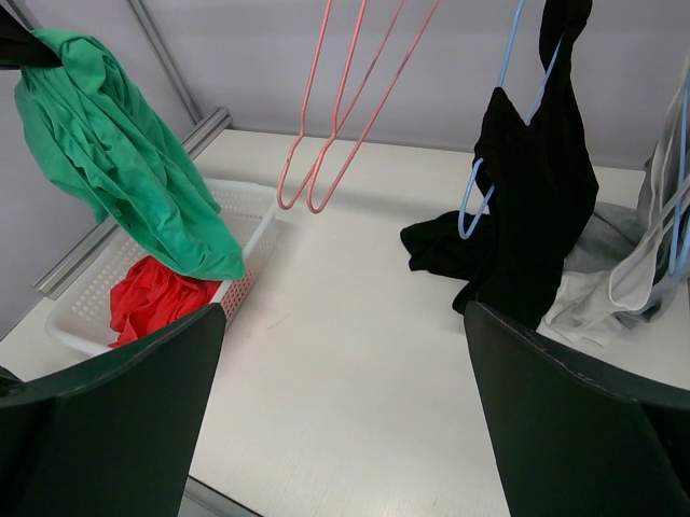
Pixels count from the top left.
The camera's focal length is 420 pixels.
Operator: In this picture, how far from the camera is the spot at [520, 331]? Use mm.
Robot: 112
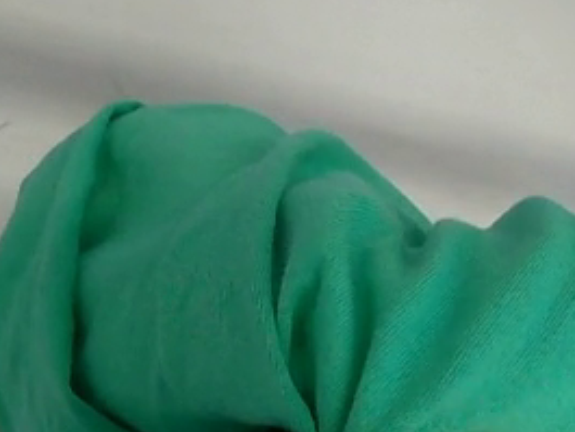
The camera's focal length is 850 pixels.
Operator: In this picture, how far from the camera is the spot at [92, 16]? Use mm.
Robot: 568
